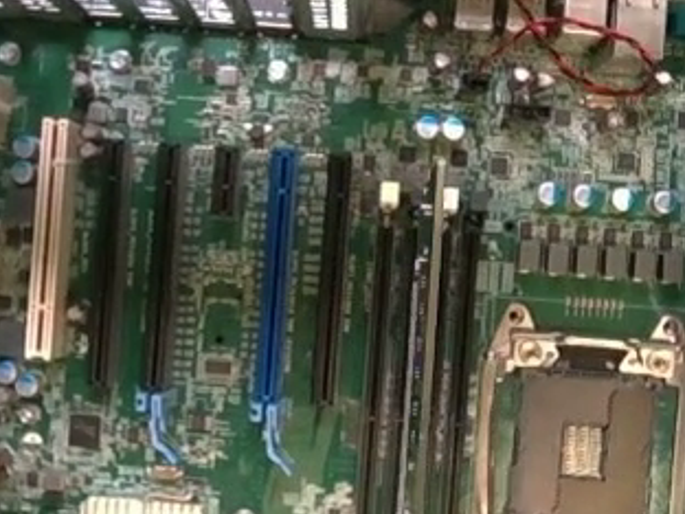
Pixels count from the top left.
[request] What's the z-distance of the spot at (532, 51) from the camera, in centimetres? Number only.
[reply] 31.9
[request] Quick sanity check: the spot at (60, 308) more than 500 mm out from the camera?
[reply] No
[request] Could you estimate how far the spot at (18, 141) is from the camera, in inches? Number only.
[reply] 12.3
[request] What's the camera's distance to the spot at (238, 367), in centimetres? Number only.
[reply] 32.0
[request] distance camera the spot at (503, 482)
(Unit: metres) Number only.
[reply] 0.317
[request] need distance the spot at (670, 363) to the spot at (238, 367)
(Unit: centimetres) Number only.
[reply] 15.8
